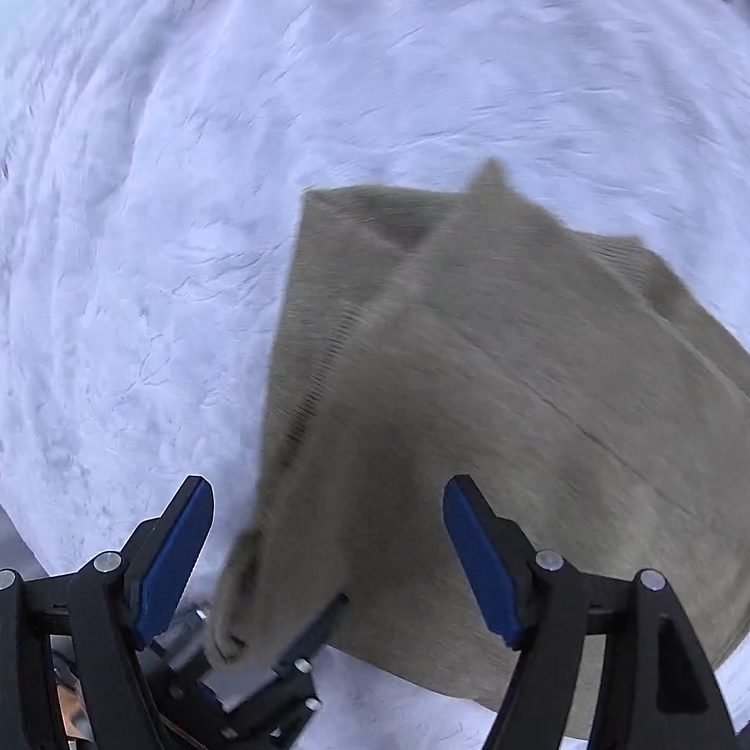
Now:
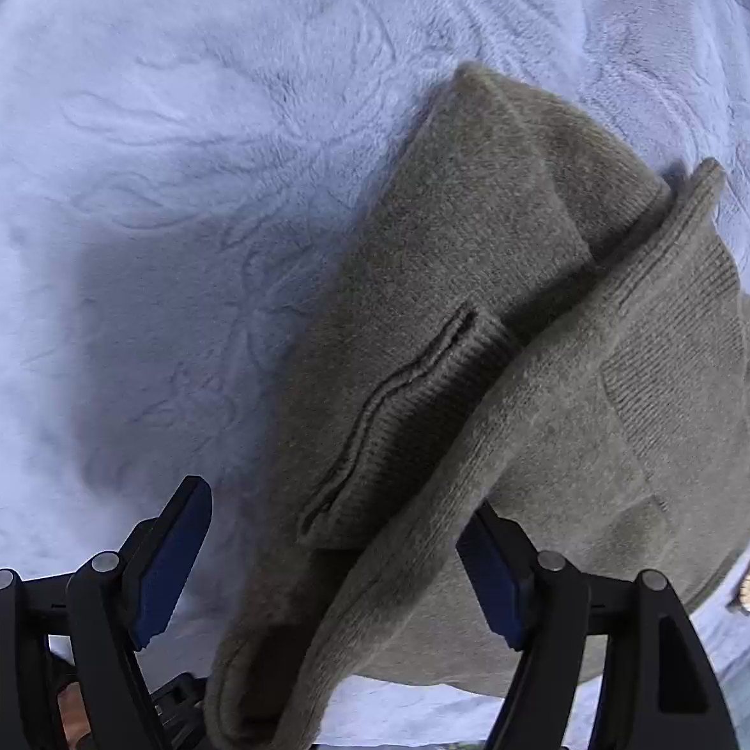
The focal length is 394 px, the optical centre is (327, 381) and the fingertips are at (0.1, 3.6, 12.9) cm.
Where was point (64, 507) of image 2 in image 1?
[156, 479]
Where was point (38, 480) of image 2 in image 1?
[142, 460]
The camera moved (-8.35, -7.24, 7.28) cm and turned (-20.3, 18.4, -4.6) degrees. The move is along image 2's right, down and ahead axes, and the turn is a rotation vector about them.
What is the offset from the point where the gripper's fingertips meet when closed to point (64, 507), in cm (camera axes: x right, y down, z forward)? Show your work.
In image 1: (156, 479)
Lens distortion: large, but it mostly cancels out here
Without the rotation = (156, 479) rotated by (20.3, -18.4, 4.6) degrees = (-24, 319)
Disparity in y = 319 − 507 = -188 px
Pixels from centre = 319 − 381 = -62 px
Depth = (focal length × move down − pixels from centre × move ahead) / disparity = (394 × (-7.24) − (-62) × 7.28) / (-188) = (-2852.56 − (-451.36)) / (-188) = -2401.2 / (-188) = 12.8 cm
Right of the camera ≈ -10.6 cm
Down from the camera ≈ 5.1 cm
Offset = (right, down, depth) − fingertips = (-10.6, 5.1, 12.8) − (0.1, 3.6, 12.9) = (-10.7, 1.5, -0.1) cm
Between the fingers? no
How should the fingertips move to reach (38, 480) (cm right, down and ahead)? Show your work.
In image 1: (142, 460)
Lens distortion: large, but it mostly cancels out here
Without the rotation = (142, 460) rotated by (20.3, -18.4, 4.6) degrees = (-49, 295)
Disparity in y = 295 − 480 = -185 px
Pixels from centre = 295 − 381 = -86 px
Depth = (focal length × move down − pixels from centre × move ahead) / disparity = (394 × (-7.24) − (-86) × 7.28) / (-185) = (-2852.56 − (-626.08)) / (-185) = -2226.48 / (-185) = 12.0 cm
Right of the camera ≈ -11.3 cm
Down from the camera ≈ 3.9 cm
Offset = (right, down, depth) − fingertips = (-11.3, 3.9, 12.0) − (0.1, 3.6, 12.9) = (-11.4, 0.3, -0.9) cm
Between the fingers? no
